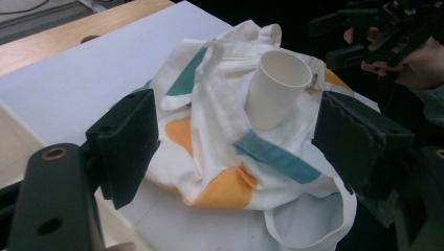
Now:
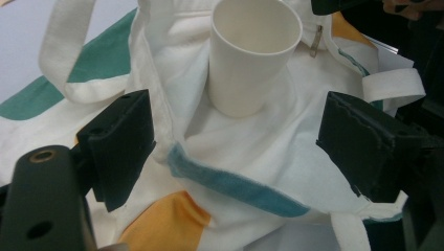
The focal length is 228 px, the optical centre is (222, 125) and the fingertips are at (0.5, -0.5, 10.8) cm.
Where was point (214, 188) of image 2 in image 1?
[265, 159]
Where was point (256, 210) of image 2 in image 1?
[285, 180]
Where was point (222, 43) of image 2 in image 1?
[267, 77]
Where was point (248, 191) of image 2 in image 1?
[287, 160]
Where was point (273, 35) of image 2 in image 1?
[291, 76]
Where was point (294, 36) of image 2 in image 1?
[307, 78]
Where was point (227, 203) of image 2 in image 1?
[269, 173]
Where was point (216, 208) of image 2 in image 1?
[262, 175]
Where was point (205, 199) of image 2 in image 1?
[256, 169]
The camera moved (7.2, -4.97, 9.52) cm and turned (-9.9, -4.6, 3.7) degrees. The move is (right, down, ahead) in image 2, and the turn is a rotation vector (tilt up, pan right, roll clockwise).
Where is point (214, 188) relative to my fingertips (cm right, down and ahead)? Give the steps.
Match in image 1: (265, 159)
Lens distortion: small
Corrected for the turn = (265, 159) rotated by (9.9, 4.6, -3.7) degrees = (285, 116)
Parallax in y = 116 - 188 = -72 px
Pixels from centre = 116 - 125 = -9 px
Depth = (focal length * move down - pixels from centre * move ahead) / parallax = (228 * (-4.97) - (-9) * 9.52) / (-72) = (-1133.16 - (-85.68)) / (-72) = -1047.48 / (-72) = 14.5 cm
Right of the camera = (x - centre x) * depth / focal length = (214 - 222) * 14.5 / 228 = -0.5 cm
Down from the camera = (y - centre y) * depth / focal length = (188 - 125) * 14.5 / 228 = 4.0 cm
From the fingertips = (right, down, depth) - fingertips = (-0.5, 4.0, 14.5) - (0.5, -0.5, 10.8) = (-1.0, 4.5, 3.7) cm
Would the fingertips close on that exact spot? no
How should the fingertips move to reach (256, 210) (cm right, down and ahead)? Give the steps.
Match in image 1: (285, 180)
Lens distortion: small
Corrected for the turn = (285, 180) rotated by (9.9, 4.6, -3.7) degrees = (306, 136)
Parallax in y = 136 - 210 = -74 px
Pixels from centre = 136 - 125 = 11 px
Depth = (focal length * move down - pixels from centre * move ahead) / parallax = (228 * (-4.97) - 11 * 9.52) / (-74) = (-1133.16 - 104.72) / (-74) = -1237.88 / (-74) = 16.7 cm
Right of the camera = (x - centre x) * depth / focal length = (256 - 222) * 16.7 / 228 = 2.5 cm
Down from the camera = (y - centre y) * depth / focal length = (210 - 125) * 16.7 / 228 = 6.2 cm
From the fingertips = (right, down, depth) - fingertips = (2.5, 6.2, 16.7) - (0.5, -0.5, 10.8) = (2.0, 6.7, 5.9) cm
Would the fingertips close on that exact spot? no
